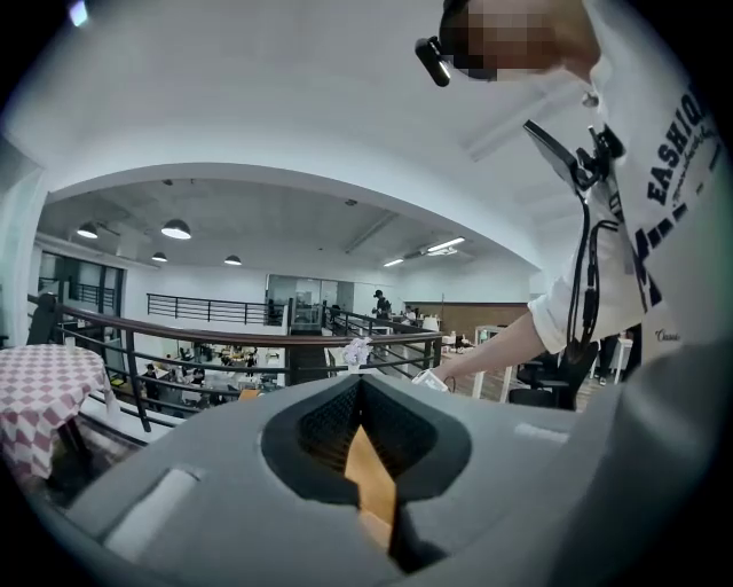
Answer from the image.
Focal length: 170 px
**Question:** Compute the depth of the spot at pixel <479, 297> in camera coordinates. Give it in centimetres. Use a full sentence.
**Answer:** The depth of the spot at pixel <479, 297> is 453.7 cm.

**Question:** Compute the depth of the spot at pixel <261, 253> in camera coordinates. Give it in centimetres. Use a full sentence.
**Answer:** The depth of the spot at pixel <261, 253> is 532.4 cm.

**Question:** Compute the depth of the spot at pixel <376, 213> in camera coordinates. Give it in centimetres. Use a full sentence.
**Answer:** The depth of the spot at pixel <376, 213> is 418.6 cm.

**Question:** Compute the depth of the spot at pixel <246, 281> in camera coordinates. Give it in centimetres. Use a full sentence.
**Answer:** The depth of the spot at pixel <246, 281> is 523.7 cm.

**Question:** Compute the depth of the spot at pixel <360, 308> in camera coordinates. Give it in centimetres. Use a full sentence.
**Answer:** The depth of the spot at pixel <360, 308> is 634.8 cm.

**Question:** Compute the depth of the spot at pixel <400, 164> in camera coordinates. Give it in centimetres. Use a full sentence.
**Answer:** The depth of the spot at pixel <400, 164> is 145.7 cm.

